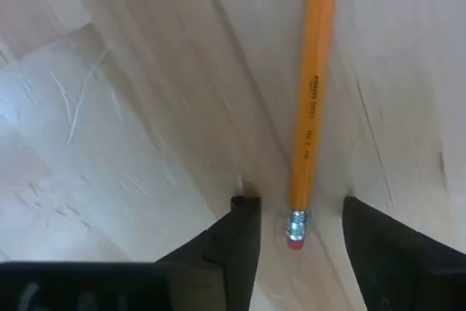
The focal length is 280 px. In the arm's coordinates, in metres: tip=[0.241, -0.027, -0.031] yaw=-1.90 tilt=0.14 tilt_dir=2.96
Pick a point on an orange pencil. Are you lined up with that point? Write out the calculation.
Orange pencil: pixel (319, 17)
Where the gripper would land: (302, 205)
Gap right in the image ≈ -0.001 m
Gap up in the image ≈ 0.066 m
Image right, in the arm's axes = (cos(yaw), sin(yaw)) = (cos(-1.90), sin(-1.90)) = (-0.323, -0.946)
Image up, in the arm's axes = (-sin(yaw), cos(yaw)) = (0.946, -0.323)
Move = gap right × image right + gap up × image up = -0.001 × (-0.323, -0.946) + 0.066 × (0.946, -0.323) = (0.063, -0.020) m
Target = tip + move = (0.241, -0.027) + (0.063, -0.020) = (0.304, -0.047) m
Length of the move = √(0.063² + (-0.020)²) = 0.066 m
Lined up (within 0.02 m)? 0.066 ≥ 0.02, so no
